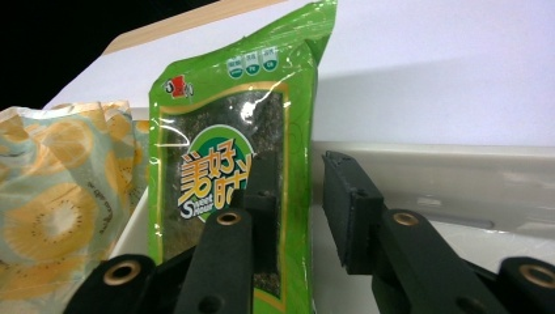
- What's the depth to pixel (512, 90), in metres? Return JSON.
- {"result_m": 0.142}
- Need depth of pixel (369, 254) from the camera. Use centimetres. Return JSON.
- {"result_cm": 7.5}
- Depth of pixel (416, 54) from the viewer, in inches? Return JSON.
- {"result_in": 7.1}
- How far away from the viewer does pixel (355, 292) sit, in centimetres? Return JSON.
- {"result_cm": 12.5}
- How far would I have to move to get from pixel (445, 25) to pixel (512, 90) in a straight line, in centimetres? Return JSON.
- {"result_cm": 6.6}
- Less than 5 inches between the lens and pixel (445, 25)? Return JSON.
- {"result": false}
